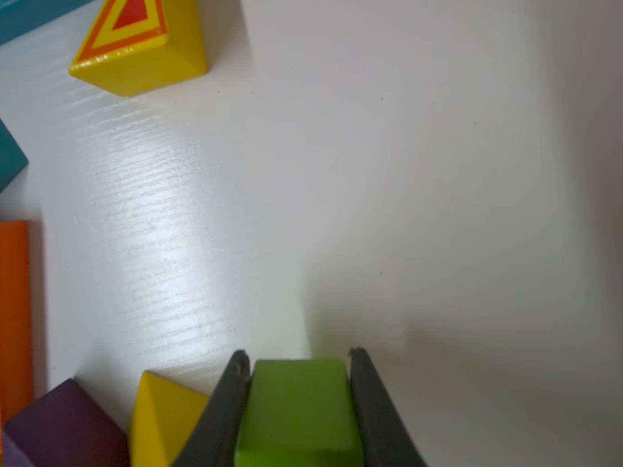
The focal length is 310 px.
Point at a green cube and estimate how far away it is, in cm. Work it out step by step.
Position in the image: (299, 431)
Edges: (243, 417), (355, 417)
Apparent size = 355 - 243 = 112 px
Physical size ~ 2.7 cm
Distance = focal length * physical size / apparent size = 310 * 2.7 / 112 = 7.5 cm
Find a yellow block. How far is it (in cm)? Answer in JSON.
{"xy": [140, 51], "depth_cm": 10.1}
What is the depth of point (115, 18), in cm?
10.3
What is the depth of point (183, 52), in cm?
10.8
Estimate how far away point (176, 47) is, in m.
0.10
